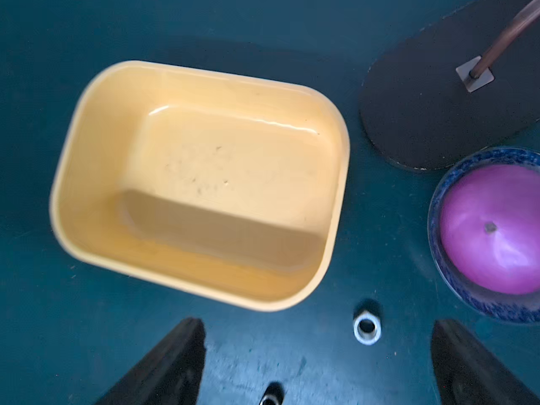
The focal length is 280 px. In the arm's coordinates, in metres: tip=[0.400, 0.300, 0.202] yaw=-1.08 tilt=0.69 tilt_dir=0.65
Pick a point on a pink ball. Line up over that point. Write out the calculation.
Pink ball: pixel (507, 225)
Where the gripper would land: (337, 275)
Gap right in the image: about 0.113 m
Gap up in the image: about 0.039 m
Image right, in the arm's axes = (cos(yaw), sin(yaw)) = (cos(-1.08), sin(-1.08)) = (0.471, -0.882)
Image up, in the arm's axes = (-sin(yaw), cos(yaw)) = (0.882, 0.471)
Move = gap right * image right + gap up * image up = 0.113 * (0.471, -0.882) + 0.039 * (0.882, 0.471) = (0.088, -0.081) m
Target = tip + move = (0.400, 0.300) + (0.088, -0.081) = (0.488, 0.219) m
Distance to move = sqrt(0.088^2 + (-0.081)^2) = 0.120 m
Lined up before the move (within 0.02 m)? 0.120 >= 0.02, so no
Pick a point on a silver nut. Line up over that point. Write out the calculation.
Silver nut: pixel (367, 322)
Where the gripper would land: (337, 275)
Gap right in the image: about 0.025 m
Gap up in the image: about -0.037 m
Image right, in the arm's axes = (cos(yaw), sin(yaw)) = (cos(-1.08), sin(-1.08)) = (0.471, -0.882)
Image up, in the arm's axes = (-sin(yaw), cos(yaw)) = (0.882, 0.471)
Move = gap right * image right + gap up * image up = 0.025 * (0.471, -0.882) + (-0.037) * (0.882, 0.471) = (-0.021, -0.039) m
Target = tip + move = (0.400, 0.300) + (-0.021, -0.039) = (0.379, 0.261) m
Distance to move = sqrt((-0.021)^2 + (-0.039)^2) = 0.044 m
Lined up before the move (within 0.02 m)? 0.044 >= 0.02, so no
